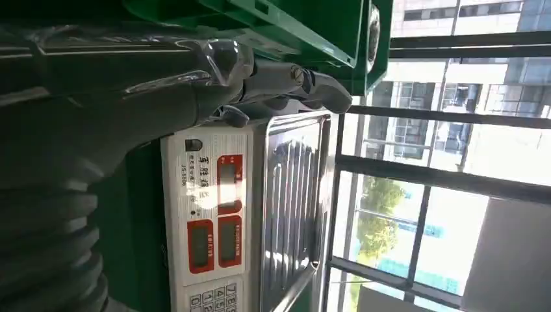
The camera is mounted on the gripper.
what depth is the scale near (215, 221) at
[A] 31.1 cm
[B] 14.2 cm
A

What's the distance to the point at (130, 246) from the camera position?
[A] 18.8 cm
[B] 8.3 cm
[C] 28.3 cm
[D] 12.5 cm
C

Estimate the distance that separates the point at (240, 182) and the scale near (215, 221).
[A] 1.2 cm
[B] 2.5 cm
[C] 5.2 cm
C

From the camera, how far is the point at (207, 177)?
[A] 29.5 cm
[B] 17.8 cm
A

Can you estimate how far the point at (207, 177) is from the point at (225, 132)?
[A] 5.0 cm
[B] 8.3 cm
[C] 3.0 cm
A

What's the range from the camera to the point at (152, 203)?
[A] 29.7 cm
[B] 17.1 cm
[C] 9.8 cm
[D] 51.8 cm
A

